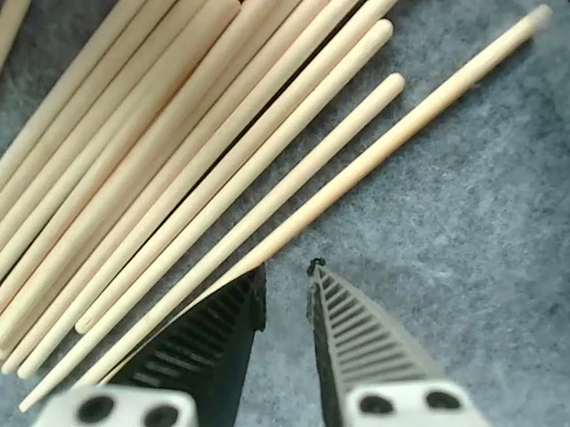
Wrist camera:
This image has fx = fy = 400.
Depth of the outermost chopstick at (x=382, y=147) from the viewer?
That's 118 mm.
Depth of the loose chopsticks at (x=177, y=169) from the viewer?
That's 128 mm.
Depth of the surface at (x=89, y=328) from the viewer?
That's 150 mm.
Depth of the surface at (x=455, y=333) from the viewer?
That's 137 mm.
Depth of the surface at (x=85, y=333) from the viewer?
That's 151 mm.
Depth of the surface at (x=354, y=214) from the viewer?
That's 129 mm.
